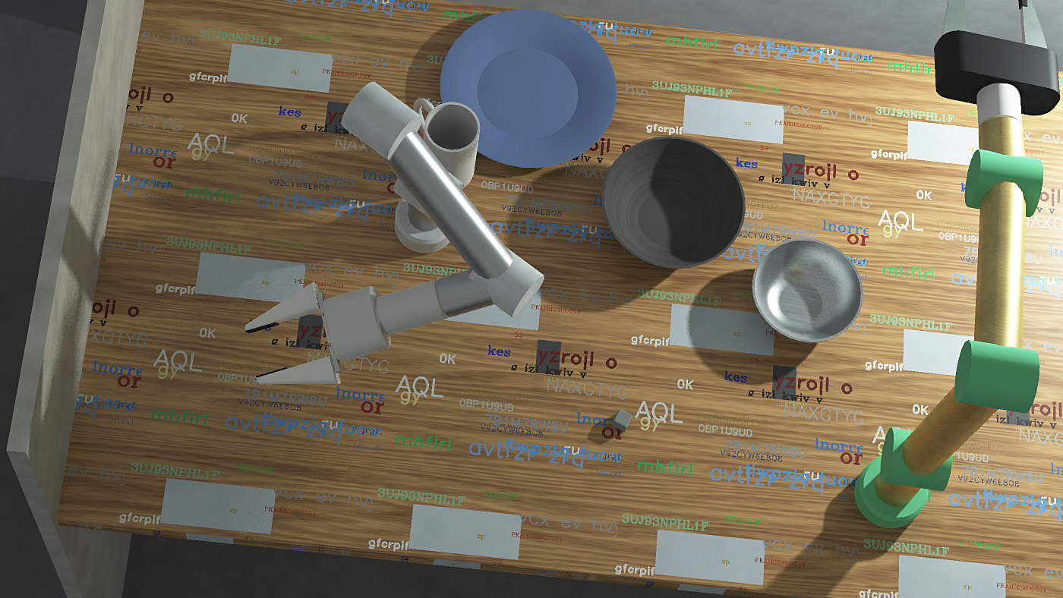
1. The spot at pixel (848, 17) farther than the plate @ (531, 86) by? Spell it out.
forty-eight centimetres
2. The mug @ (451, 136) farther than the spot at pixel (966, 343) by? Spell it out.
fifty-three centimetres
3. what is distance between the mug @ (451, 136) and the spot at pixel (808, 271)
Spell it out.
forty-seven centimetres
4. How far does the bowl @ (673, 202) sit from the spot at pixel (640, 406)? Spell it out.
twenty-seven centimetres
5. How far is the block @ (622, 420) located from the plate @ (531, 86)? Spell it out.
forty-five centimetres
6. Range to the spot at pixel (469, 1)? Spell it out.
three hundred thirty-five centimetres
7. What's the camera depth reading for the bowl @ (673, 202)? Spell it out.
two hundred seventy-eight centimetres
